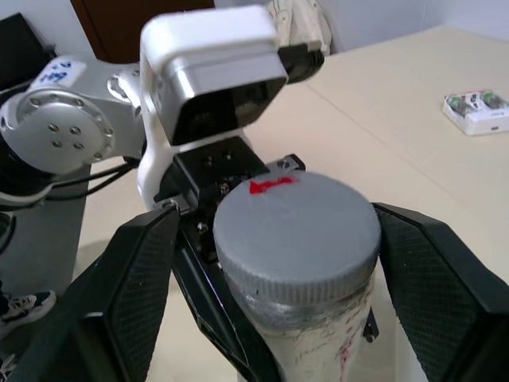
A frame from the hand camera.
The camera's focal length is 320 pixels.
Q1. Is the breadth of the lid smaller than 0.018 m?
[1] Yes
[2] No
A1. 2

